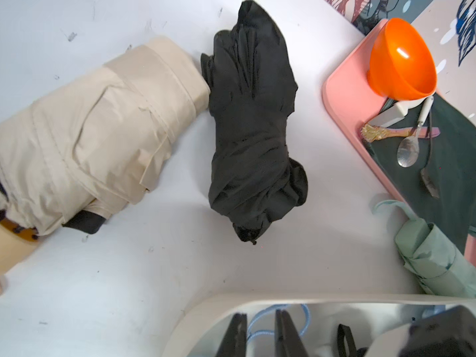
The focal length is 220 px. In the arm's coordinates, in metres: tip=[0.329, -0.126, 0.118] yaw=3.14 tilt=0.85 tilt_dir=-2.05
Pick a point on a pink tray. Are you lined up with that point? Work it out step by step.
Pink tray: at (353, 104)
Where the gripper would land, going straight down: (203, 290)
Offset right in the image ≈ 0.200 m
Offset up in the image ≈ 0.224 m
Image right, in the arm's axes = (cos(yaw), sin(yaw)) = (cos(3.14), sin(3.14)) = (-1.000, 0.002)
Image up, in the arm's axes = (-sin(yaw), cos(yaw)) = (-0.002, -1.000)
Move = offset right · image right + offset up · image up = 0.200 · (-1.000, 0.002) + 0.224 · (-0.002, -1.000) = (-0.200, -0.224) m
Target = tip + move = (0.329, -0.126) + (-0.200, -0.224) = (0.129, -0.350) m
Distance to move = √((-0.200)² + (-0.224)²) = 0.300 m
Lined up (within 0.02 m)? 0.300 ≥ 0.02, so no
